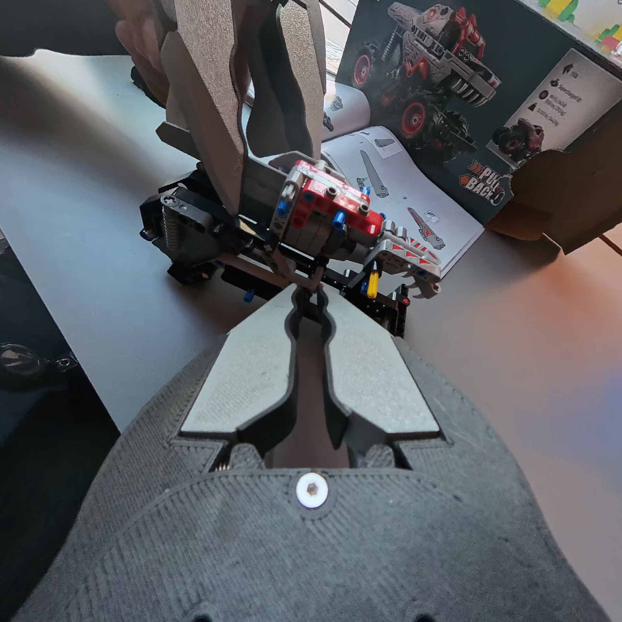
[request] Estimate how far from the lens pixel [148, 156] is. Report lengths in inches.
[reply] 8.5 in
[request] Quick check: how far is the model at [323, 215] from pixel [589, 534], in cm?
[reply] 26.9 cm
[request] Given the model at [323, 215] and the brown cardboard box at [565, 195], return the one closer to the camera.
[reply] The model
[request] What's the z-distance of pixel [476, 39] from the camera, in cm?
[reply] 23.1 cm
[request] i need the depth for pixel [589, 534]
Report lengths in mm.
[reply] 173 mm
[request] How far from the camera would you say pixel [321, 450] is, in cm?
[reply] 15.2 cm
